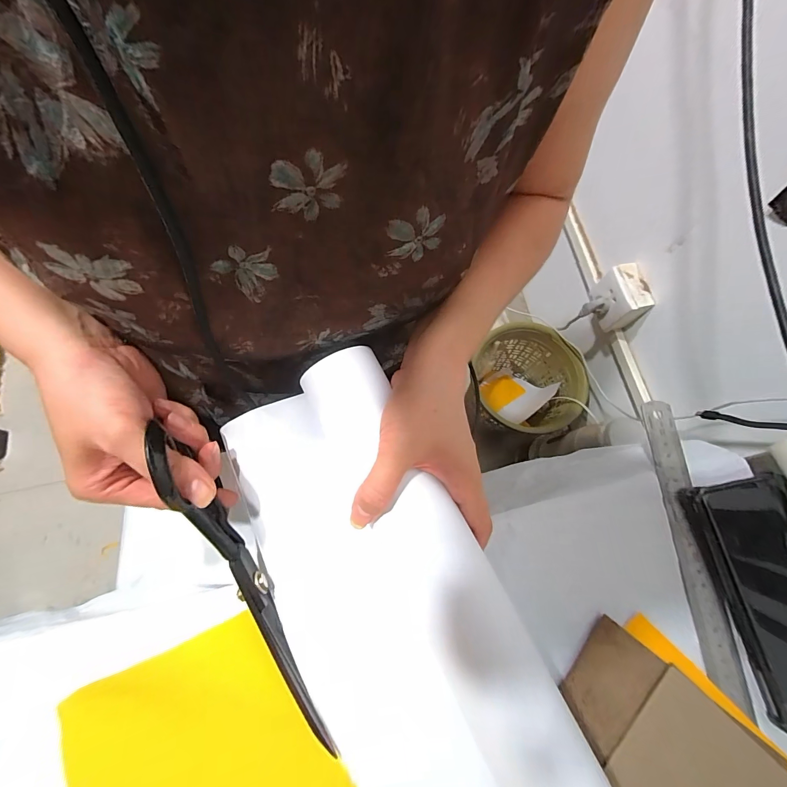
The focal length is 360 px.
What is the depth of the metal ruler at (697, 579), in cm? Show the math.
Endpoints: (651, 401), (733, 702)
Physical span ≈ 25.0 cm
Span in pixels = √((733 - 651)² + (702 - 401)²) = 312 px
Distance from the camera = focal length × physical span / span in pixels = 360 × 25.0 / 312 = 28.8 cm
